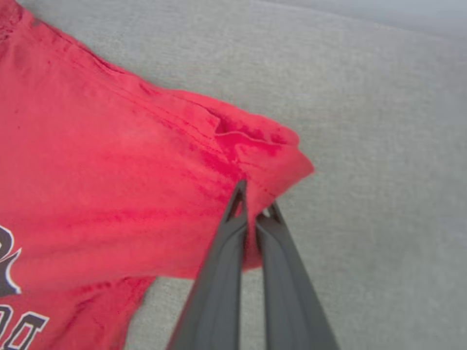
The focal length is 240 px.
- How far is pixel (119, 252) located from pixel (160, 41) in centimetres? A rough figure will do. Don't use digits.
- Eighteen centimetres
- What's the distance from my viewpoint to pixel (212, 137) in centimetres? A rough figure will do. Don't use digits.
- Eighteen centimetres
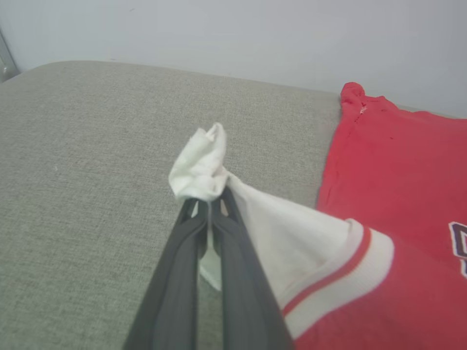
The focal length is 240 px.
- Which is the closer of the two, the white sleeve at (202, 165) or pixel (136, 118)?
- The white sleeve at (202, 165)
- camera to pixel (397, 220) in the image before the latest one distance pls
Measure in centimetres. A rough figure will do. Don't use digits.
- Eighteen centimetres
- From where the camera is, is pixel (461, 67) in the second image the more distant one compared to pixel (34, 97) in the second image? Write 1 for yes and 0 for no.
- 1
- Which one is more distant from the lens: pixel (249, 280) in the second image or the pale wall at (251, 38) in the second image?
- The pale wall at (251, 38) in the second image
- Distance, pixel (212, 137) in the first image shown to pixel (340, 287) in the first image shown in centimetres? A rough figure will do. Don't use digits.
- Fifteen centimetres
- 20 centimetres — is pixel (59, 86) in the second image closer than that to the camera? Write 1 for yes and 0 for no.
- 0
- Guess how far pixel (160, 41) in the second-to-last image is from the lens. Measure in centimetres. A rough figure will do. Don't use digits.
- Twenty-one centimetres
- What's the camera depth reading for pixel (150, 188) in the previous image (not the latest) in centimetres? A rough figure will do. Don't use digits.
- Nineteen centimetres
